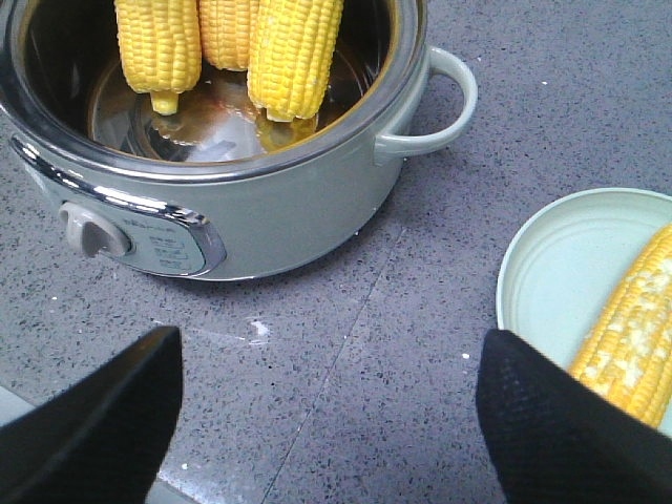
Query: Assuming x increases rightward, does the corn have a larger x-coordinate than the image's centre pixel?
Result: No
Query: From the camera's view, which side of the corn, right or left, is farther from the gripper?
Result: Left
